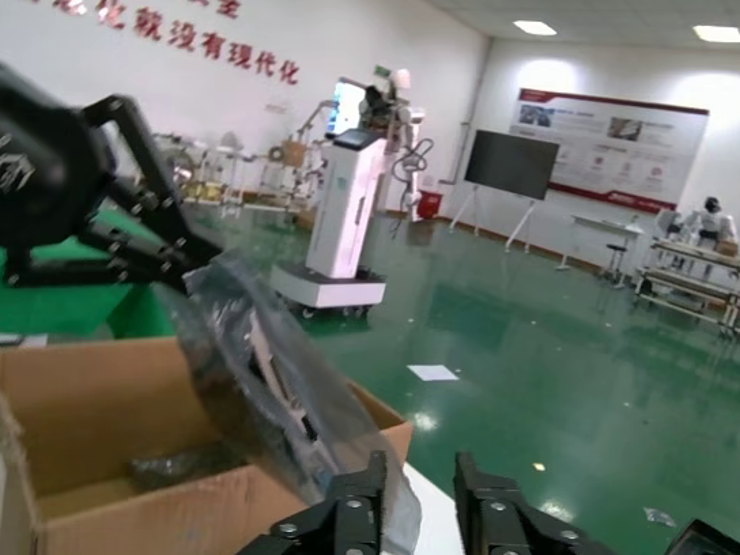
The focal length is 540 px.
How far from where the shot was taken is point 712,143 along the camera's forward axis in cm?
563.8

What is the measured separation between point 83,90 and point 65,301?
495.2 centimetres

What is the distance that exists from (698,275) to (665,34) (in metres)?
2.768

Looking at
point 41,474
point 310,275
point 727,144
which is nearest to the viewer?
point 41,474

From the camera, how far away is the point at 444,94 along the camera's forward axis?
7.655m

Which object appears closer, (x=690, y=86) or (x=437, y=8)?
(x=690, y=86)

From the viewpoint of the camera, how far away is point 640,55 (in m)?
6.179

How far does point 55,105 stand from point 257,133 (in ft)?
21.536

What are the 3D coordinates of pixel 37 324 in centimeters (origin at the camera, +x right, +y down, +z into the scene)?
(-83.4, 11.8, 136.3)

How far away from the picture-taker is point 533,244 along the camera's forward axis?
22.566 ft

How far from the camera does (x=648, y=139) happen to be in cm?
601.5

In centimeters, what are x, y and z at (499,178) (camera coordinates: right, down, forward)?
(168.2, -127.4, 681.2)

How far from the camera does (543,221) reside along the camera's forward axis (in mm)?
6802

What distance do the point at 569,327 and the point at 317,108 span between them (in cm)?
413.7

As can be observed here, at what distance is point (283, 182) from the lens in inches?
256.58

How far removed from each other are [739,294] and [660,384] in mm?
2416

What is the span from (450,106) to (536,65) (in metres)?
1.322

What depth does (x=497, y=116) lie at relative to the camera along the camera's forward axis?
24.096 feet

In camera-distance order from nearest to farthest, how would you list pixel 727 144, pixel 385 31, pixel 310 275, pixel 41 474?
1. pixel 41 474
2. pixel 310 275
3. pixel 727 144
4. pixel 385 31

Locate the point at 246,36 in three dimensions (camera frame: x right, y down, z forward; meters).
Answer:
(-1.417, -2.787, 6.143)

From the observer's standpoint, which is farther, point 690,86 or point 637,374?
point 690,86

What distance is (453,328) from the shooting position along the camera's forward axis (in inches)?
147.11

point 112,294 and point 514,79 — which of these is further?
point 514,79
